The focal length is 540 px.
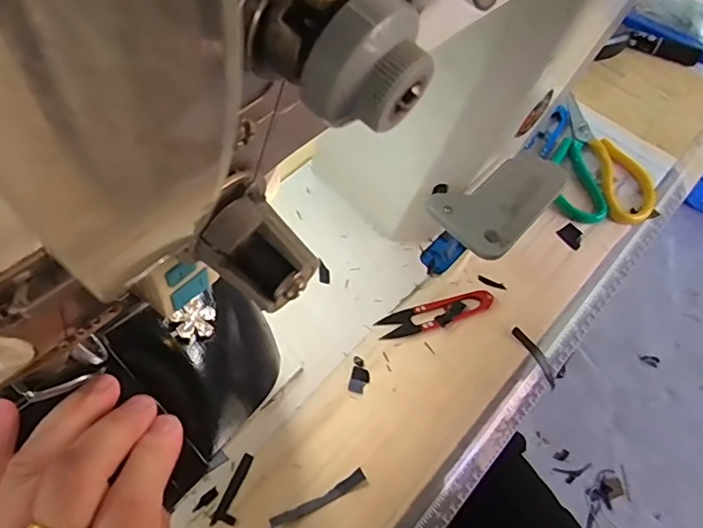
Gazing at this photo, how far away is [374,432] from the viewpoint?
0.418 meters

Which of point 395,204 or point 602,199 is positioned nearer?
point 395,204

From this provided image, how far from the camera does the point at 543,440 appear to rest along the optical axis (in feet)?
3.890

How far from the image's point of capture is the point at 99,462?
0.194m

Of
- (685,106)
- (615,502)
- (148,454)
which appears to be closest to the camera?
(148,454)

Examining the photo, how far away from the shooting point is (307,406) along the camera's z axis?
16.64 inches

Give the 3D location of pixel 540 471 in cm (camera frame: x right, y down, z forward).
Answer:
(40.0, 43.9, 116.5)

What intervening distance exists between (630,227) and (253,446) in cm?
40.0

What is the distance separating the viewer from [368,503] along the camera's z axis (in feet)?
1.277

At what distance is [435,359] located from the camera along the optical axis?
45.0 centimetres

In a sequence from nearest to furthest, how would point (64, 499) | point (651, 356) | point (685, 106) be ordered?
point (64, 499), point (685, 106), point (651, 356)

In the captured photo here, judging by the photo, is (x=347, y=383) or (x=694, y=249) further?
(x=694, y=249)

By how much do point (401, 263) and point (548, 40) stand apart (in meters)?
0.238

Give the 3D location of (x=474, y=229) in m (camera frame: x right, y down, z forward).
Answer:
(0.092, -0.026, 0.407)

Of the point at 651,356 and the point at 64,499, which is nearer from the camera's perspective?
the point at 64,499

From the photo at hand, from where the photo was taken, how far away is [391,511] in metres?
0.391

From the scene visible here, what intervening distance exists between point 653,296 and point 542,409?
454mm

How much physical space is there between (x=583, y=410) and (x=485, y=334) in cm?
90.5

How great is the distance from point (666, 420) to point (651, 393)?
6.8 centimetres

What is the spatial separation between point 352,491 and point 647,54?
61.8 cm

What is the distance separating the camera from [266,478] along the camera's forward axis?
394mm

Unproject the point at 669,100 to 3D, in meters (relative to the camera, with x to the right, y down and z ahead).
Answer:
(0.366, -0.189, 0.628)

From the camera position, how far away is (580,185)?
55.3 centimetres
